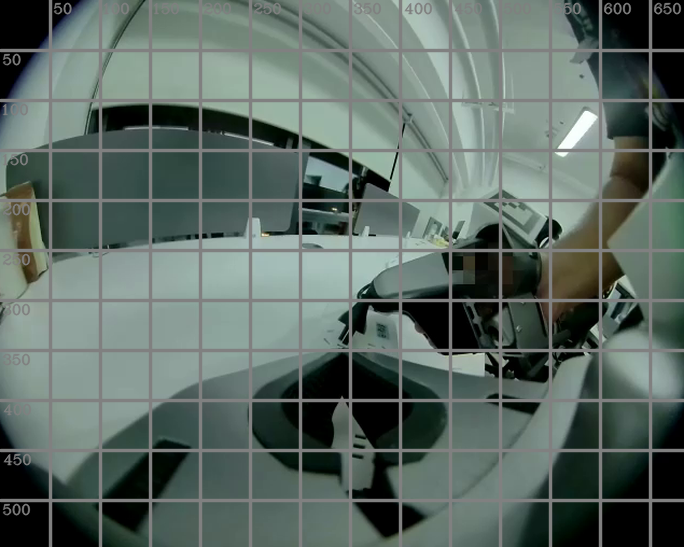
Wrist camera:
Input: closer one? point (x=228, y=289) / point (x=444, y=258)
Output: Comparing how far point (x=228, y=289) and point (x=444, y=258) are from the camera, the nearer is point (x=444, y=258).
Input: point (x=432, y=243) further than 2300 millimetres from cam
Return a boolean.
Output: false
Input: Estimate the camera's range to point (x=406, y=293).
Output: The distance from the camera to point (x=406, y=293) is 124 millimetres.
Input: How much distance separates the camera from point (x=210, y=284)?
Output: Relative to the camera, point (x=210, y=284) sits at a depth of 206 millimetres.
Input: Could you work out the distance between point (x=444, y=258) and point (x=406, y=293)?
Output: From point (x=444, y=258) to point (x=406, y=293) it is 41 millimetres.
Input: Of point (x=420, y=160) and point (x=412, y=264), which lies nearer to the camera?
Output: Point (x=420, y=160) and point (x=412, y=264) differ in depth, and the closer of them is point (x=412, y=264).
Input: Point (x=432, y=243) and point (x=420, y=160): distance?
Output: Going straight from point (x=432, y=243) to point (x=420, y=160) covers 918 millimetres.
